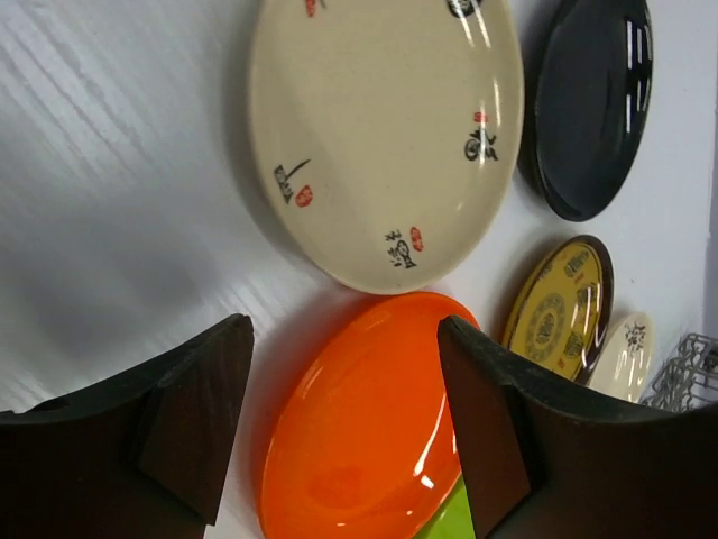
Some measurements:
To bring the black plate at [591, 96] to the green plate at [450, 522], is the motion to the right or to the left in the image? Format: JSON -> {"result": "left"}
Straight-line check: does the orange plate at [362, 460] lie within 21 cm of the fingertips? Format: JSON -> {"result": true}
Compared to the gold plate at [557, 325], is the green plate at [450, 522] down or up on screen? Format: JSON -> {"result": "down"}
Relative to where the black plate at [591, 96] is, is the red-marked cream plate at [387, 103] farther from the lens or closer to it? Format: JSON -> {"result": "closer"}
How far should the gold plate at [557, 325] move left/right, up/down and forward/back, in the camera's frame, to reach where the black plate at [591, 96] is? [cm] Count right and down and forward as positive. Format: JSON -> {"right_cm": 0.1, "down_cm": -15.6, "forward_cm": -5.0}
